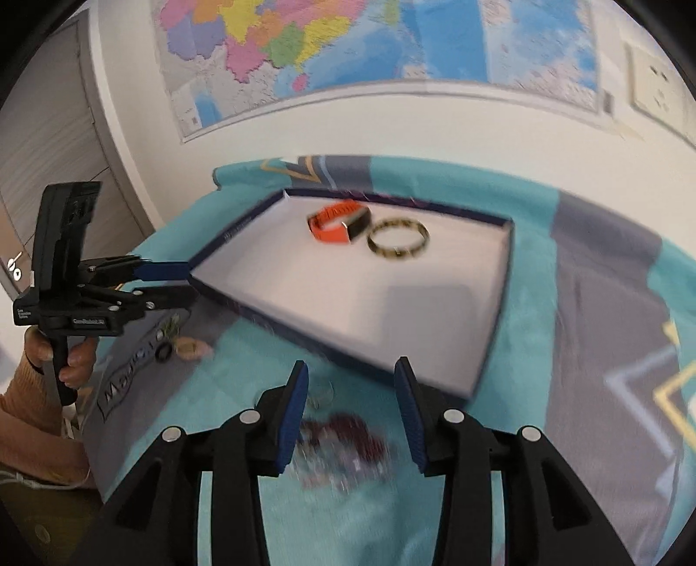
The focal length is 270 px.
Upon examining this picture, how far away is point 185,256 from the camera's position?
333 millimetres

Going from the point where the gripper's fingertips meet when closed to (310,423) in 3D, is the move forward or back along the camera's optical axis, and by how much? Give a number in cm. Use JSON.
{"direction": "forward", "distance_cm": 2.3}

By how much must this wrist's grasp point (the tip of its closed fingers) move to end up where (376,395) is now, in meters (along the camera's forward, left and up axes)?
(0.030, -0.016, -0.023)

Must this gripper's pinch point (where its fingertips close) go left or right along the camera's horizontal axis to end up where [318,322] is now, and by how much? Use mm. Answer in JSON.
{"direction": "left", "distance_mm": 26}

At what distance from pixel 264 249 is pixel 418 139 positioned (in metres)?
0.242

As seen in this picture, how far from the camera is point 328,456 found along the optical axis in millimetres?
136

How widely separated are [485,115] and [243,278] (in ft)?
1.087

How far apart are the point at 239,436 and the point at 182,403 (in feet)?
0.505

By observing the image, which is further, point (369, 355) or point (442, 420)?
point (369, 355)

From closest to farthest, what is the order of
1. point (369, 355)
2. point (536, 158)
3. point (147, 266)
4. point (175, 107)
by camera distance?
point (369, 355) < point (147, 266) < point (536, 158) < point (175, 107)

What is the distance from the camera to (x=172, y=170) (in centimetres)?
71.4

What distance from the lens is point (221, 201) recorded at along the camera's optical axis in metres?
0.464

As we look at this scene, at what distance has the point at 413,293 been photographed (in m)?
0.209

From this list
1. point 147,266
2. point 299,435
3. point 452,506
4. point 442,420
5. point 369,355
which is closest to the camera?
point 452,506

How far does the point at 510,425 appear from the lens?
0.126 metres

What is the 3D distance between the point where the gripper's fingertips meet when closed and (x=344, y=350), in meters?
0.024

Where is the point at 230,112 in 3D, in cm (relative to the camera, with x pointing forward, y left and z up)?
(41.2, 25.1, 39.5)

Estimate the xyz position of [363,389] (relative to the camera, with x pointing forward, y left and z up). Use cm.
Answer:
(16.3, -0.8, -5.6)

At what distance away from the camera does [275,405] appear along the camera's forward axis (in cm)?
8.5

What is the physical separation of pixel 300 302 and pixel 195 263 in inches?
5.73

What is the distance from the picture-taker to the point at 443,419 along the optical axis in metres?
0.073

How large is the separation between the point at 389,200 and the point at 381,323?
149 millimetres

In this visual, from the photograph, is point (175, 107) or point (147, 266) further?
point (175, 107)

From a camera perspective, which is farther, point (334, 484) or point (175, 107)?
point (175, 107)

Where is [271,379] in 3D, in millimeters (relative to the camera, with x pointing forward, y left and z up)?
(179, 56, -56)

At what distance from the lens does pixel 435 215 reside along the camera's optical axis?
25.5 centimetres

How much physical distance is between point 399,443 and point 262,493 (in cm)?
8.8
